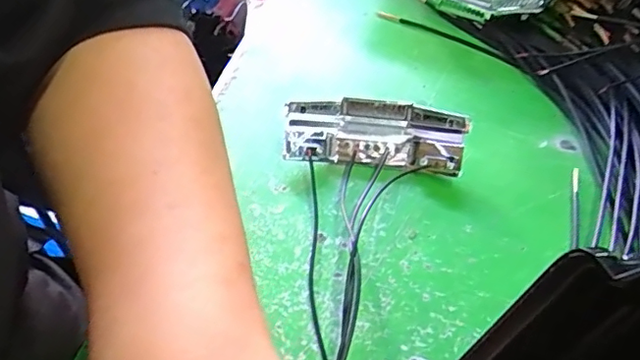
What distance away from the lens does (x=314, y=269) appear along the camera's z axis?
0.886 ft

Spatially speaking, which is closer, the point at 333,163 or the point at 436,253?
the point at 436,253

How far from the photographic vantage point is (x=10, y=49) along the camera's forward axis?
19.2cm

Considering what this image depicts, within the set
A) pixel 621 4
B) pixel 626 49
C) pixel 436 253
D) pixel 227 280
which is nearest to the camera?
pixel 227 280

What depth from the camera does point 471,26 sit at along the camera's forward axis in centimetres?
40.4

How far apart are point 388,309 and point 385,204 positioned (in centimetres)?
6.2

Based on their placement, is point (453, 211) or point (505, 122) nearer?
point (453, 211)

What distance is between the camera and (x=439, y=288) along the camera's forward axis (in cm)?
26.2

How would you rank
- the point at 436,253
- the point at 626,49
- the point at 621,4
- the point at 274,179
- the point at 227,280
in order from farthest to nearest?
the point at 621,4, the point at 626,49, the point at 274,179, the point at 436,253, the point at 227,280

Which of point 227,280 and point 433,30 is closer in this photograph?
point 227,280

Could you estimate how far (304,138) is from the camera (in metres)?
0.310

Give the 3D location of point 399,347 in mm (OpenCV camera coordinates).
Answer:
(34, 71, 240)

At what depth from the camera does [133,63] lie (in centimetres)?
22.1

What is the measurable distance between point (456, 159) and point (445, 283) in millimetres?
69

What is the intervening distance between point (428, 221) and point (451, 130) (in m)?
0.054

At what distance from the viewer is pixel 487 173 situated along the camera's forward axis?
31.1 centimetres

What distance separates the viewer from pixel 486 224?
11.28 inches

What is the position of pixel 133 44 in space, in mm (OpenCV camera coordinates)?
(-74, -54, 225)

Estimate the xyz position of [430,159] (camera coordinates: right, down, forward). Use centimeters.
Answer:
(5.8, -1.1, 30.0)

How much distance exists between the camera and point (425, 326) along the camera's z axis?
24.7 cm

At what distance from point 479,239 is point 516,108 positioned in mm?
113

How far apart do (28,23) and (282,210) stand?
0.148m

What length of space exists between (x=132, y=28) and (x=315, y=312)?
0.471 ft
